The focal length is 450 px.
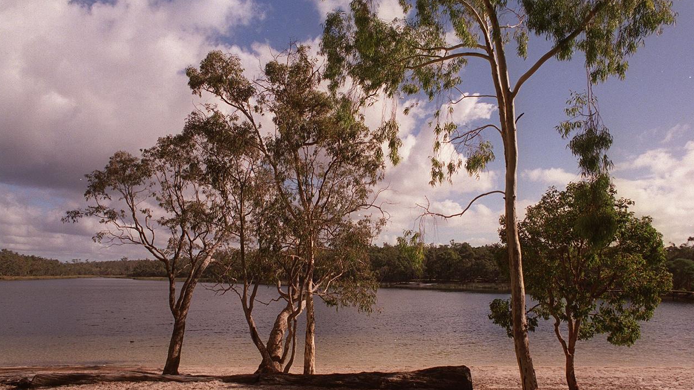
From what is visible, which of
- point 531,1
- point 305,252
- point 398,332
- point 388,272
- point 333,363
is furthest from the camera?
point 388,272

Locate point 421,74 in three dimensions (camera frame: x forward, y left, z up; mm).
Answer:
(9402, -1562, 2544)

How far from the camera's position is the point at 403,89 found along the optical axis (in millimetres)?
9520

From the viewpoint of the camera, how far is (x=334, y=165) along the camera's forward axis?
1186 cm

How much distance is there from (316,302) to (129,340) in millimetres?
32499

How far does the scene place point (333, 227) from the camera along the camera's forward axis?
37.2 feet

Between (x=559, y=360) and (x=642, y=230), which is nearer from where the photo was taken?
(x=642, y=230)

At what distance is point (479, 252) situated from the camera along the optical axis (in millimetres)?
71814

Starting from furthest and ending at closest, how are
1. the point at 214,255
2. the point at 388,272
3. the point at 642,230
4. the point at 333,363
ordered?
the point at 388,272, the point at 333,363, the point at 214,255, the point at 642,230

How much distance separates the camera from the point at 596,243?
281 inches

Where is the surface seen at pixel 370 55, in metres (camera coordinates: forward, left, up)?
(8.72, -0.46, 2.72)

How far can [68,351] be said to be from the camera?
20553mm

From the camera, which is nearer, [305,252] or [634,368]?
[305,252]

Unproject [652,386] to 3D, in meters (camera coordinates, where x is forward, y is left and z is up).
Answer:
(11.10, -7.62, -4.79)

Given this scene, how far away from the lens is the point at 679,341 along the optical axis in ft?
77.1

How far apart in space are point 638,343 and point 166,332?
26.7 m

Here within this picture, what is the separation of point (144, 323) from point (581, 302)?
31.8m

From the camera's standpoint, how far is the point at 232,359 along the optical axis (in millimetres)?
18467

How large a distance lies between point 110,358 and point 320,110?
1473 cm

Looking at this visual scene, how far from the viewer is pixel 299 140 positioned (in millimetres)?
11386

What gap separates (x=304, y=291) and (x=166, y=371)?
14.1 feet

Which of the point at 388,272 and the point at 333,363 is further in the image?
the point at 388,272

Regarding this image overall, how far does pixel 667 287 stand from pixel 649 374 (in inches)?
249
